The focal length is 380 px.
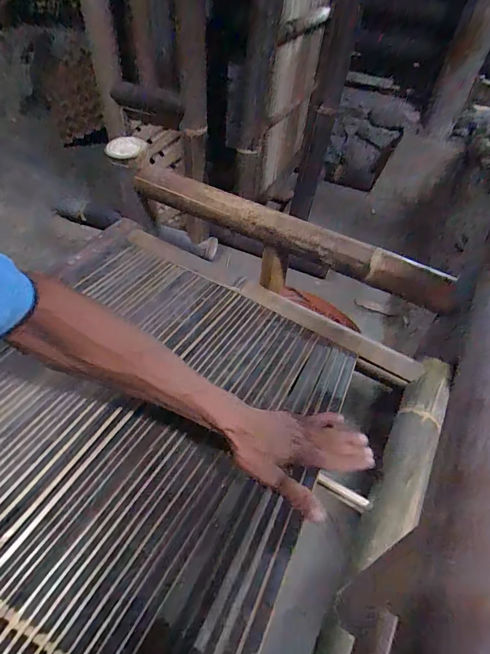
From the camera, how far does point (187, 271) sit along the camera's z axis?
715 millimetres

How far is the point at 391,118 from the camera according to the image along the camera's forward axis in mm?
1462

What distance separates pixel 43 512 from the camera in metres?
0.43

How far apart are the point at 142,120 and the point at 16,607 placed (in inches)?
41.75

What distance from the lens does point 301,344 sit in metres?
0.62

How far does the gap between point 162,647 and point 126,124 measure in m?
1.16

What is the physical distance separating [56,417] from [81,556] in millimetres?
178

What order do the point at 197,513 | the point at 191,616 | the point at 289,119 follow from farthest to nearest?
1. the point at 289,119
2. the point at 197,513
3. the point at 191,616

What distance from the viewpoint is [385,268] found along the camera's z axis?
0.58m

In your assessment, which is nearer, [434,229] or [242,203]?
[242,203]

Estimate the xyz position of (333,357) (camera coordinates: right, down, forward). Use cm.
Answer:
(14.0, 4.8, 60.7)

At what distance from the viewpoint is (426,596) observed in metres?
0.19

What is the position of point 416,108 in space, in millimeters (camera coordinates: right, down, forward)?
(634, -808, 1412)

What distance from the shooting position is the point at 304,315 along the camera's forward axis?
2.180ft

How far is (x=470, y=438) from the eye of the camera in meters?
0.25

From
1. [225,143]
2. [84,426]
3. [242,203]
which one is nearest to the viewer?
[84,426]

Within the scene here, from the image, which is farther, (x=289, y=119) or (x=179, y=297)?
(x=289, y=119)

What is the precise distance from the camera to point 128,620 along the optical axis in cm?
36.9

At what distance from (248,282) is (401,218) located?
3.798ft

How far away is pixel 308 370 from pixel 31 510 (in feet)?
1.30

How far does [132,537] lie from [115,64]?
99.5 centimetres

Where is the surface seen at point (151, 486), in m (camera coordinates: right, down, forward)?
(-0.113, 0.193, 0.462)

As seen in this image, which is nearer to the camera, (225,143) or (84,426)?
(84,426)
